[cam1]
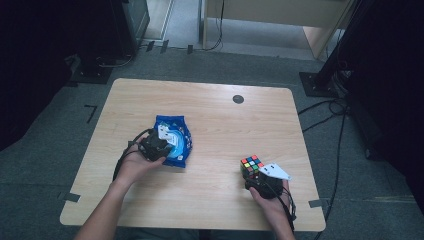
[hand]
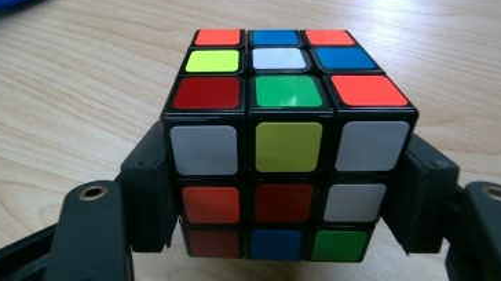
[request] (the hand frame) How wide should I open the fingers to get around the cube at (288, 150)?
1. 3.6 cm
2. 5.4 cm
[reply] 2. 5.4 cm
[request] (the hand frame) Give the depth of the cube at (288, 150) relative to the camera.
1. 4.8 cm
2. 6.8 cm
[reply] 2. 6.8 cm
